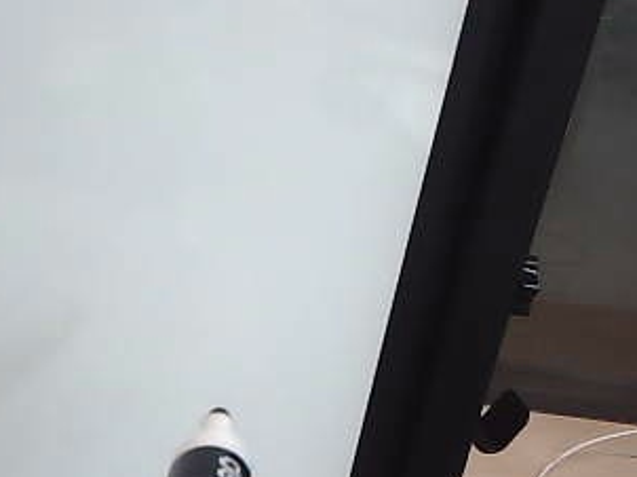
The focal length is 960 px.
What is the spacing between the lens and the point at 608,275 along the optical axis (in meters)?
2.201

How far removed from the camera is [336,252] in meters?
0.320

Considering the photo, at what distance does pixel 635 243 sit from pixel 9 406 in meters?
2.023

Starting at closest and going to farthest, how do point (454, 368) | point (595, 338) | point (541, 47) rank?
point (541, 47)
point (454, 368)
point (595, 338)

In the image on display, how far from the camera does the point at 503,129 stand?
0.297 metres

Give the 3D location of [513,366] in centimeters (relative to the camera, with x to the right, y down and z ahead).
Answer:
(45.0, 29.6, 225.0)

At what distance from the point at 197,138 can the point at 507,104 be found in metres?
0.095

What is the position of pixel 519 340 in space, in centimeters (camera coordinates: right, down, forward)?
(46.1, 23.6, 223.3)

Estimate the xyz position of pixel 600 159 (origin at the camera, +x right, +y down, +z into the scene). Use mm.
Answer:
(597, -167, 2098)

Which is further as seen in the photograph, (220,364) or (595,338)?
(595,338)

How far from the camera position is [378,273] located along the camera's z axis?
325 millimetres

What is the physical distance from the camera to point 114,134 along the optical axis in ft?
0.976

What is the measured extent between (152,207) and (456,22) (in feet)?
0.363

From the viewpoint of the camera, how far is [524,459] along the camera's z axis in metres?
2.047

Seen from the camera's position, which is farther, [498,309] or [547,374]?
[547,374]

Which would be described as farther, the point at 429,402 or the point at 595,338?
the point at 595,338

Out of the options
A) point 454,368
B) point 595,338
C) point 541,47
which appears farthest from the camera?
point 595,338

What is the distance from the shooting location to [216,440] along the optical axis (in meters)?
0.160

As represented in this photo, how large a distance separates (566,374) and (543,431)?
0.161m

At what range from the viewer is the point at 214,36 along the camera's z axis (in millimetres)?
291

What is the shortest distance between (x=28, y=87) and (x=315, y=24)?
0.089 m

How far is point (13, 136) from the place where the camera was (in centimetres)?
29.4

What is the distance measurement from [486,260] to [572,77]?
6.2 centimetres
